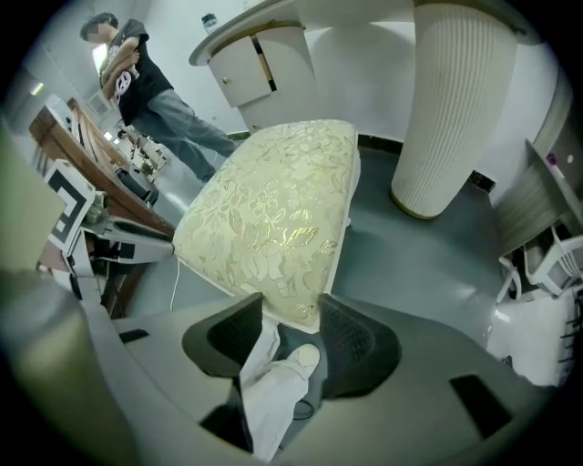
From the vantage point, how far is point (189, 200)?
43.79 inches

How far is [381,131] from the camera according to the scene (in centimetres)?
63.7

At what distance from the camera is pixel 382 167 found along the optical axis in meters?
0.659

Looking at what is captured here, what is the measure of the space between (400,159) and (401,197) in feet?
0.546

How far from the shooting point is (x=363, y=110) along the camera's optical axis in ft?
1.958

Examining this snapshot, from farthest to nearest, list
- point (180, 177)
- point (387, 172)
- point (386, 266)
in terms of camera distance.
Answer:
1. point (180, 177)
2. point (387, 172)
3. point (386, 266)

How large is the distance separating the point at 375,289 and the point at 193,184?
1.758 meters

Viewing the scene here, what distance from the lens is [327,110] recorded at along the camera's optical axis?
0.712m

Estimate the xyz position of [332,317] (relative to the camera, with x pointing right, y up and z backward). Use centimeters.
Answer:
(2.4, -5.4, -7.4)

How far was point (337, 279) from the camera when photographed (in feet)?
1.544

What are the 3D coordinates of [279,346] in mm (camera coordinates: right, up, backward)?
(-44, -403, -391)

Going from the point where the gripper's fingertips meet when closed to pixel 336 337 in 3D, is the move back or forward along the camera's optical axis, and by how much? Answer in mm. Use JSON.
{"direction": "back", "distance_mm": 37}

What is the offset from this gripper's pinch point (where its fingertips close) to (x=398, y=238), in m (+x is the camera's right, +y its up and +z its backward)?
(0.430, 0.016, -0.361)

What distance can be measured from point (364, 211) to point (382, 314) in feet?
1.962

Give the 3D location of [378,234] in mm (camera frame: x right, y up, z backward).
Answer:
(349, -19, -503)

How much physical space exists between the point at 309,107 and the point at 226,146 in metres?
0.734

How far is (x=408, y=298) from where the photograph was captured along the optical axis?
36.1cm

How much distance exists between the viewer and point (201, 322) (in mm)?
47

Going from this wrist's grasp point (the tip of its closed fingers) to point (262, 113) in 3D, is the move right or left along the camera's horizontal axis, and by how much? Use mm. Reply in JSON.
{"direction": "left", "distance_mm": 112}

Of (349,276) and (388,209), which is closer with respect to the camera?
(349,276)

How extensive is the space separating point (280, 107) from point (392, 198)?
24.69 inches

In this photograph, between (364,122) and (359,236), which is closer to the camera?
(359,236)

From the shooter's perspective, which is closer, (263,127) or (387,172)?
(263,127)

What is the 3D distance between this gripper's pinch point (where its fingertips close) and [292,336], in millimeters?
430

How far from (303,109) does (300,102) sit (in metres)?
0.036

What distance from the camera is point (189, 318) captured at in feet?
0.157

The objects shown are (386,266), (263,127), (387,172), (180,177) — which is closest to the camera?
(386,266)
